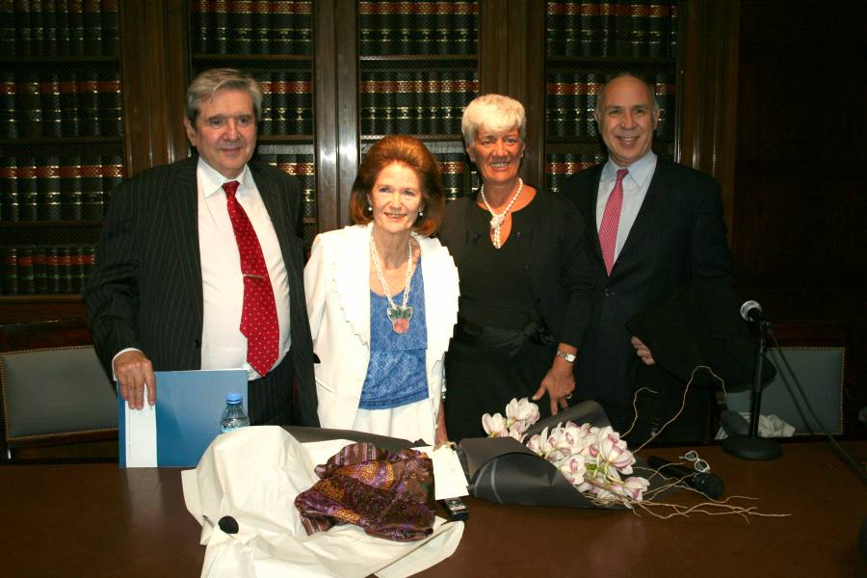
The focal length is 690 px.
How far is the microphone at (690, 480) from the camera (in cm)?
147.4
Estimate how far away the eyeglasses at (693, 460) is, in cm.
151.3
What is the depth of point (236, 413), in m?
1.563
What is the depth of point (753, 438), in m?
1.679
